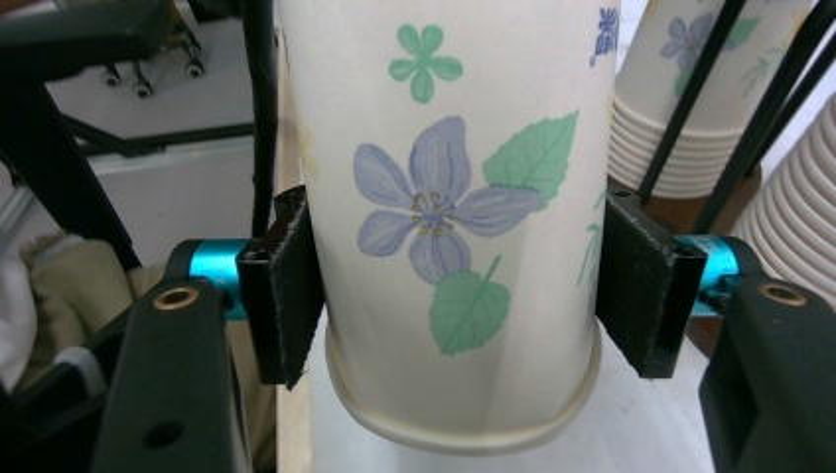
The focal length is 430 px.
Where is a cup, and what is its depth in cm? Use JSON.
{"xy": [454, 146], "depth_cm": 6.7}
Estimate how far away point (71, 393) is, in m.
0.065
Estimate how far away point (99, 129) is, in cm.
138.0
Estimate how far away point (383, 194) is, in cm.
7.2
